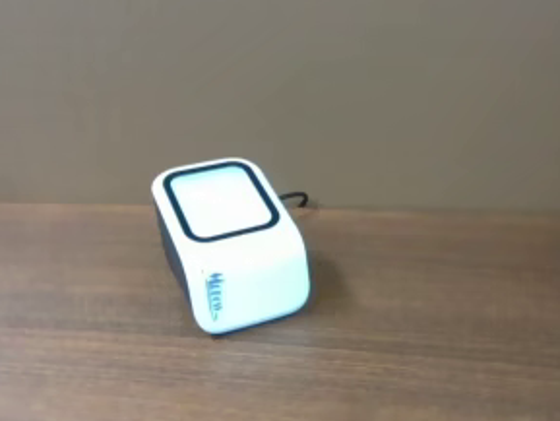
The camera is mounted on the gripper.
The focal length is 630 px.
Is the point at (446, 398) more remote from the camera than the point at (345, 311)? No.
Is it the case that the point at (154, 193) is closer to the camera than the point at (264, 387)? No.
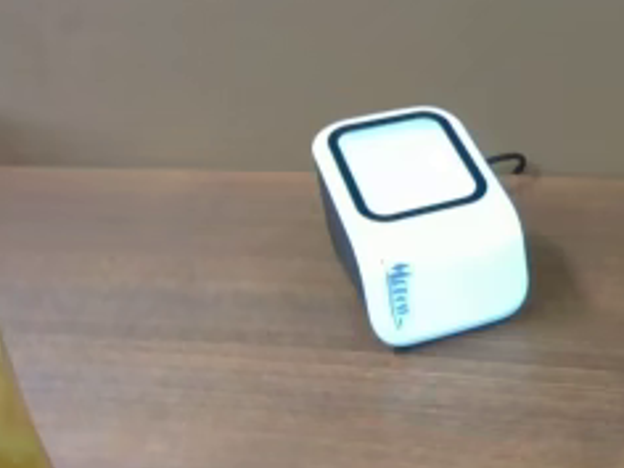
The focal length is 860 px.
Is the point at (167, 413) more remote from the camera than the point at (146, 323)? No.
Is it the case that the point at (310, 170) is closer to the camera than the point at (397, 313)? No.
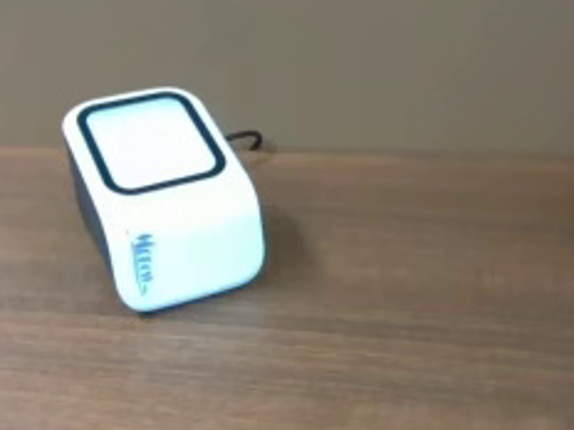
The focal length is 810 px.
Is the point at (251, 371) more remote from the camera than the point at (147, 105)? No.
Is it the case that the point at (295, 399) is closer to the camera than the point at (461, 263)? Yes.
